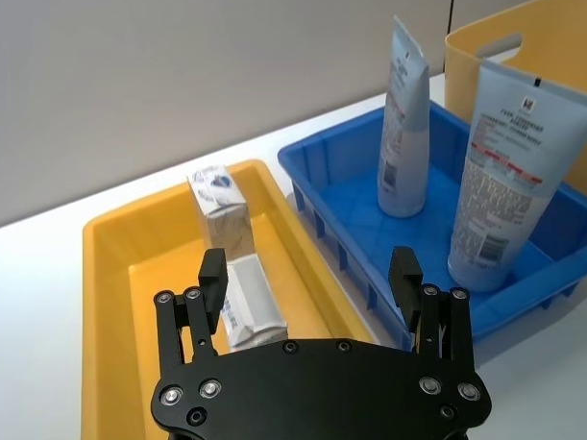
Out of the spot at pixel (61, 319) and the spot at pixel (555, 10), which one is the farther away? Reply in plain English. That would be the spot at pixel (555, 10).
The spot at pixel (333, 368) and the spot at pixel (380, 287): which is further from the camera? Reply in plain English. The more distant is the spot at pixel (380, 287).
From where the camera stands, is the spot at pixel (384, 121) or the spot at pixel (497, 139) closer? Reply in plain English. It's the spot at pixel (497, 139).
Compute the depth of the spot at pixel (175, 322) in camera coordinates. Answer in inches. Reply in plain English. Looks like 5.6 in.
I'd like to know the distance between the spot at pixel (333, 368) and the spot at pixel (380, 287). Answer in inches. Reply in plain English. 6.2 in or so.
